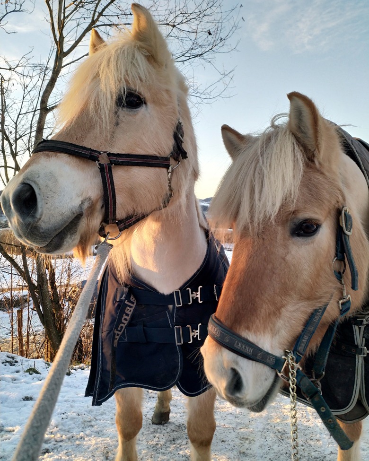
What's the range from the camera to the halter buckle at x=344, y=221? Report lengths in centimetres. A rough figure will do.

69 cm

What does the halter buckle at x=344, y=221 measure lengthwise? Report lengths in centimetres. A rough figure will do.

6 cm

